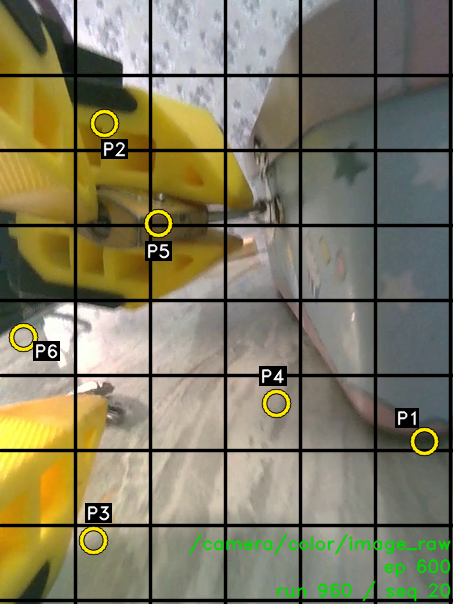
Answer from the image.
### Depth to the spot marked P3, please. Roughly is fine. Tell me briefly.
The depth of the spot marked P3 is 70 millimetres.

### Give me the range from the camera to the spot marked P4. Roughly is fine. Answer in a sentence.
From the look of it, the spot marked P4 is 101 millimetres from the camera.

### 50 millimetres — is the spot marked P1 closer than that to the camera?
No.

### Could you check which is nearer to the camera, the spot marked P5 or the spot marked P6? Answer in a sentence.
Out of the spot marked P5 and the spot marked P6, closest to the camera is the spot marked P5.

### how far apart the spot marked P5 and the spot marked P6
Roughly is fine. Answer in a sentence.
The actual distance between the spot marked P5 and the spot marked P6 is close to 233 millimetres.

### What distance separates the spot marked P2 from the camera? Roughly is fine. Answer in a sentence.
From the lens, the spot marked P2 is about 92 millimetres away.

